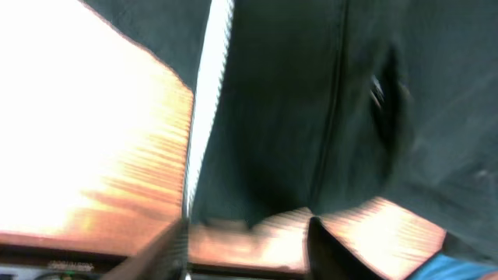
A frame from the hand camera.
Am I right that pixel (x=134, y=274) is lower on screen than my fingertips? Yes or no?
Yes.
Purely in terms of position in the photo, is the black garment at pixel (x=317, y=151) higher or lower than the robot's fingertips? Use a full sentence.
In the photo, the black garment at pixel (x=317, y=151) appears higher than the robot's fingertips.
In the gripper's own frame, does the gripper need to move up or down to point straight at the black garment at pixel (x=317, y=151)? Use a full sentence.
To aim directly at the black garment at pixel (x=317, y=151), the end effector must shift, in its own frame, down.
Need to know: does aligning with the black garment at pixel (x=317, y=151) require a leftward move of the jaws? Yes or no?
no
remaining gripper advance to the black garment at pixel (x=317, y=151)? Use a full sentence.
The black garment at pixel (x=317, y=151) lies ahead of the gripper tips, along the gripper axis, by 0.17 m.
